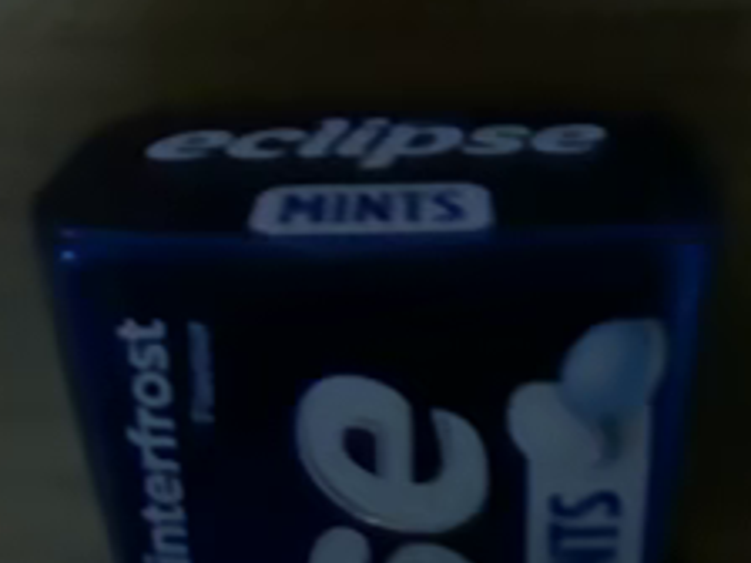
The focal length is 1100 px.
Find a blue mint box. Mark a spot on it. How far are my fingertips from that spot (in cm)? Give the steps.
Where the fingertips would meet: at (426, 552), depth ≈ 9.9 cm
Blue mint box: at (377, 480), depth ≈ 6.3 cm
Ahead = object depth − fingertip depth = 6.3 − 9.9 = -3.6 cm
Right of the fingertips ≈ -0.3 cm
Down from the fingertips ≈ -1.5 cm
Total distance = √(ahead² + right² + down²) = √((-3.6)² + (-0.3)² + (-1.5)²) = 3.9 cm
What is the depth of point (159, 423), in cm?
6.3
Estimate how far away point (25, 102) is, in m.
0.077
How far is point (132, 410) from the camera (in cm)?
6.3
